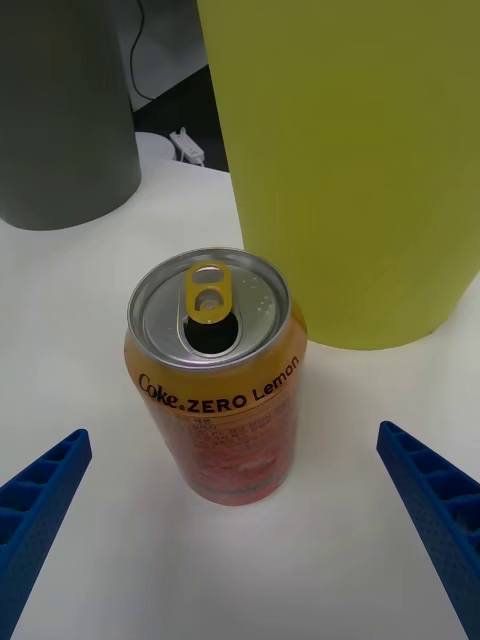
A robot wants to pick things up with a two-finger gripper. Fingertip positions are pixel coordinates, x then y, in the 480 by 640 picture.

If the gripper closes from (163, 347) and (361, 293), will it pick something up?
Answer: No

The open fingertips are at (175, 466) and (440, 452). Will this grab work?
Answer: No

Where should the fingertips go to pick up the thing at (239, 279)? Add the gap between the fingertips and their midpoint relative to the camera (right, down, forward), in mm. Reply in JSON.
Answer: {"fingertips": [[108, 384], [326, 335]], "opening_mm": 85, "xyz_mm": [-6, 14, 149]}

